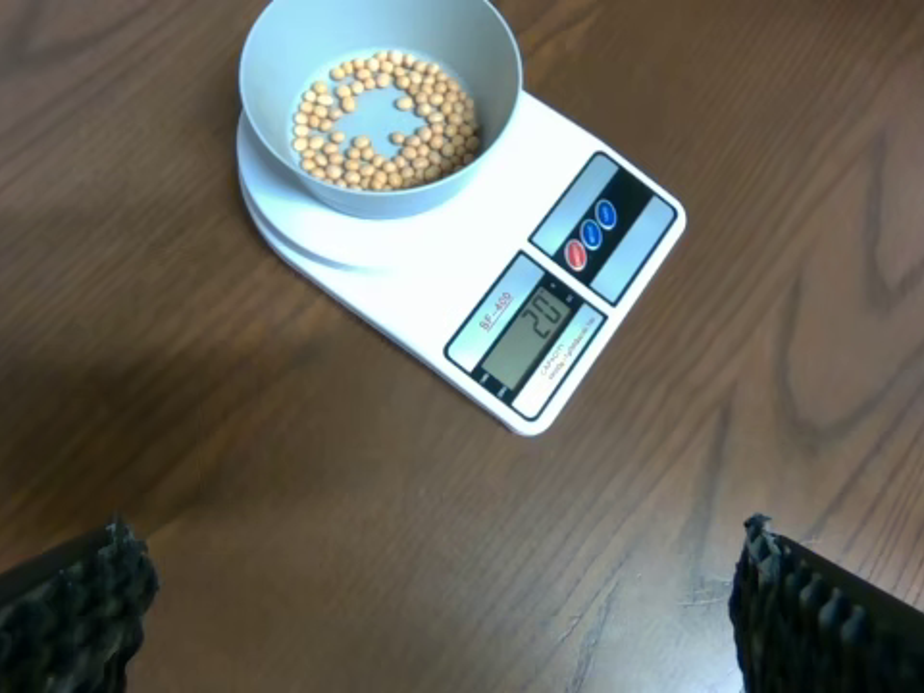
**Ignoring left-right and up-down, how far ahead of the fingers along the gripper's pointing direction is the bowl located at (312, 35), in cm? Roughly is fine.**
26

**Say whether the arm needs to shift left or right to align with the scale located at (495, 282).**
right

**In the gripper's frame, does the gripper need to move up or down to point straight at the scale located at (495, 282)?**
down

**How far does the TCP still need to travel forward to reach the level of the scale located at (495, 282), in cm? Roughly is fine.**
22

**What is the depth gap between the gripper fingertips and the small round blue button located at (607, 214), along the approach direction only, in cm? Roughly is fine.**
25

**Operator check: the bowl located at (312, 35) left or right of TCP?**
left

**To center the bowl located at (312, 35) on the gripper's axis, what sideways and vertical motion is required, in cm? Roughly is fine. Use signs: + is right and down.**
-6, -7

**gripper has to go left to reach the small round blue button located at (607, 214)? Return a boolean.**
False

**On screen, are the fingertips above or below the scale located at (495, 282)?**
Below

